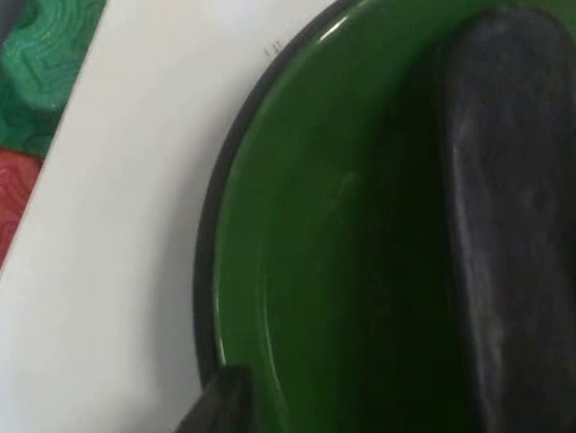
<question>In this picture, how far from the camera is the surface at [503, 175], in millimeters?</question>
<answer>Roughly 207 mm from the viewpoint.</answer>
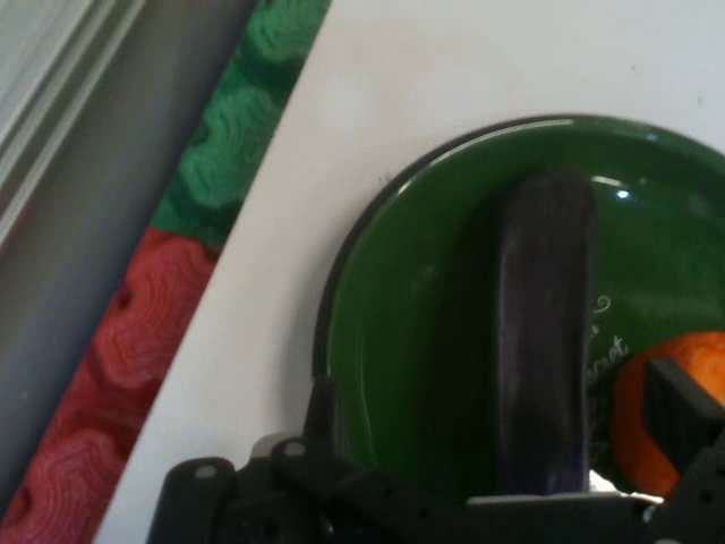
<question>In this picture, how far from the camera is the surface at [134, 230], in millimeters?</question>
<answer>Roughly 617 mm from the viewpoint.</answer>
